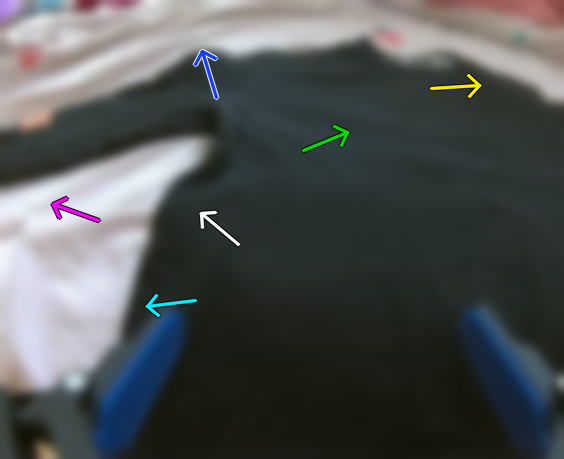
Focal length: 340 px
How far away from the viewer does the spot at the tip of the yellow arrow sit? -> 13.5 in.
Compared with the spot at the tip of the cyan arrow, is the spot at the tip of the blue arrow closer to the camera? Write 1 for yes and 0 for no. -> 0
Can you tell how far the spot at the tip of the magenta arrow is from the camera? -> 9.1 in.
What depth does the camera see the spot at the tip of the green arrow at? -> 10.8 in.
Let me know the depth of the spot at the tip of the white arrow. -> 7.8 in.
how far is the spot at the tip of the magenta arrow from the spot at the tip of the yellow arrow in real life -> 18.3 in.
